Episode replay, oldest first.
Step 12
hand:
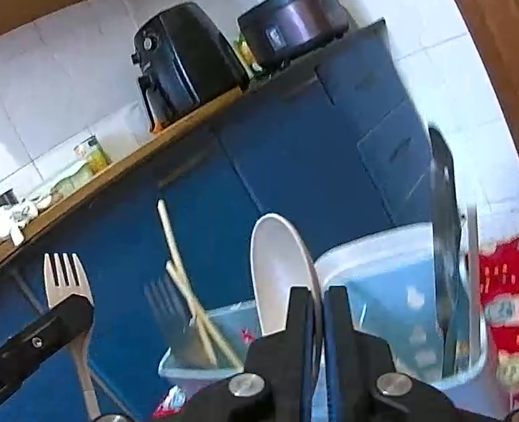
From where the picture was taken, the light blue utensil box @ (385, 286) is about 9.3 inches away.
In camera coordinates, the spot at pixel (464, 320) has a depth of 7.7 inches.
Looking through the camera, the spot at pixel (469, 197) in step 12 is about 57.4 inches away.
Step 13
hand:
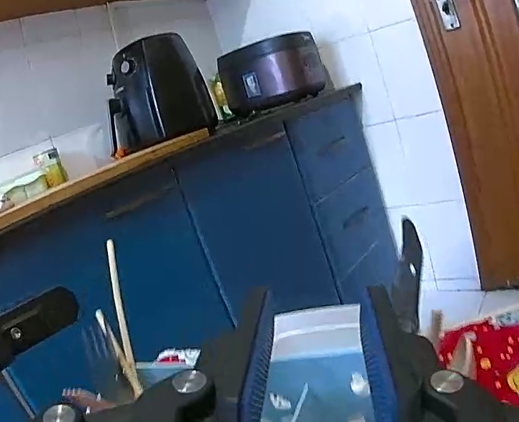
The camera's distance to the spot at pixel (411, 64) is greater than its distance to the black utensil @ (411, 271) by 41.2 inches.
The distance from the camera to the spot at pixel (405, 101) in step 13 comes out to 51.2 inches.
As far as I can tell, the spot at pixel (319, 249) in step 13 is 46.7 inches from the camera.
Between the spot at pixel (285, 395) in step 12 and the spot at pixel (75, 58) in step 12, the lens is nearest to the spot at pixel (285, 395) in step 12.
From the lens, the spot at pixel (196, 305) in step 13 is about 34.2 inches away.
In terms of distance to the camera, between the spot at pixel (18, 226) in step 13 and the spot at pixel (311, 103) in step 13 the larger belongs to the spot at pixel (311, 103) in step 13.
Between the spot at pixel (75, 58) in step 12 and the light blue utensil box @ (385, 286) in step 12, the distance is 49.1 inches.
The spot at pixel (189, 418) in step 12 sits 2.9 inches from the camera.
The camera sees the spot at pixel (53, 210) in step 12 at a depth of 24.7 inches.
